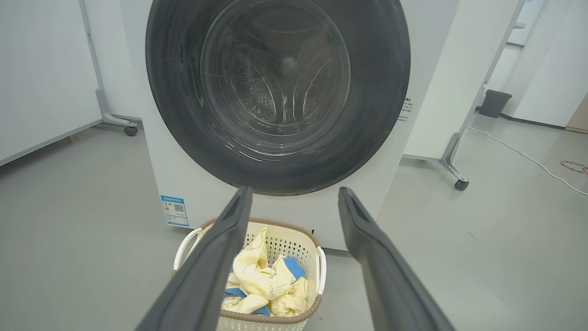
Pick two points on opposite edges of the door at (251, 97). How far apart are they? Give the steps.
Physical size ≈ 47.4 cm
Endpoints: (154, 97), (404, 97)
Size in the image = 404 - 154 = 250 px
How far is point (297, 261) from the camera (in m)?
0.588
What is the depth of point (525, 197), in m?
1.088
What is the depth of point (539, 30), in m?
2.437
